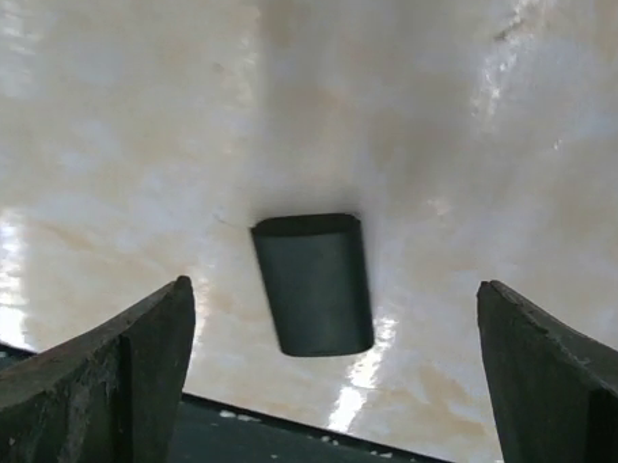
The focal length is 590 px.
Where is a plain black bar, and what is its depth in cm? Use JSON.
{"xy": [309, 246], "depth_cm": 20.5}
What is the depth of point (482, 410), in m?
0.257
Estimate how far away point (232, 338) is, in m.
0.242
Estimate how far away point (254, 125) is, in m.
0.196
